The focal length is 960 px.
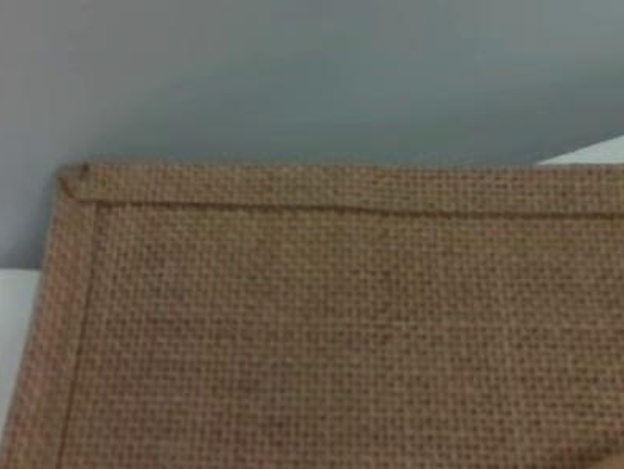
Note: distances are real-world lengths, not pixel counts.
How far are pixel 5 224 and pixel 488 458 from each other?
0.141 meters

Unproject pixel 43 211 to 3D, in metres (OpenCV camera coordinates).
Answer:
(-0.073, -0.006, 0.258)

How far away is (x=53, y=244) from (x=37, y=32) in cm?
5.2

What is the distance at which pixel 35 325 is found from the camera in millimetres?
222

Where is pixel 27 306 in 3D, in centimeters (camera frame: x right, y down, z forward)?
(-7.5, 1.9, 25.2)

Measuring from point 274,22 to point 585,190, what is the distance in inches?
3.41

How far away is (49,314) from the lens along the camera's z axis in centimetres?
22.3

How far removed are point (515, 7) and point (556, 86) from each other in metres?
0.035

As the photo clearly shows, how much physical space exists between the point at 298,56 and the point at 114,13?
0.048 m

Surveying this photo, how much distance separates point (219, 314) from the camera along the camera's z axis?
0.221 meters

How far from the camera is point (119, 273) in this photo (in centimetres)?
23.0

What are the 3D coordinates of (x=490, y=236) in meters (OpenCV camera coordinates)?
(0.043, 0.001, 0.237)

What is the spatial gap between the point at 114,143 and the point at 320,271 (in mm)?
65

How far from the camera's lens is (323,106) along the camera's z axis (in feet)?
0.850

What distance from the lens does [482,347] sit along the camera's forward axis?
0.705 feet

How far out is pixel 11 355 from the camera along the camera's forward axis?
241 mm

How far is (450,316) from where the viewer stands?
22.1 cm

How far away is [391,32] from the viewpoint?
247mm
